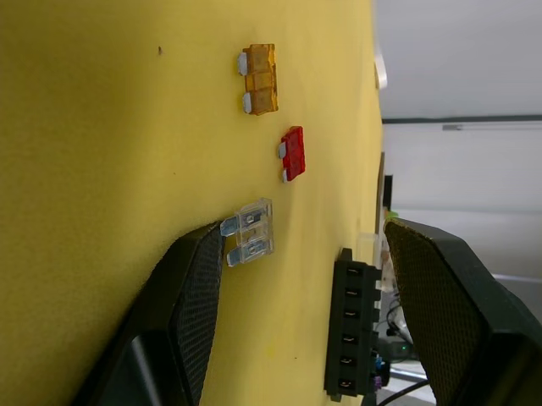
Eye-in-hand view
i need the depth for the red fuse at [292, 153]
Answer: The depth is 13.0 cm.
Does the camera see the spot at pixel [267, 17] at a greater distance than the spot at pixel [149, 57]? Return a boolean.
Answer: True
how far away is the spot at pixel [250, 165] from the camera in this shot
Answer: Depth: 10.9 cm.
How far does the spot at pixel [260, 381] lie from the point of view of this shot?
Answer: Depth: 11.5 cm.
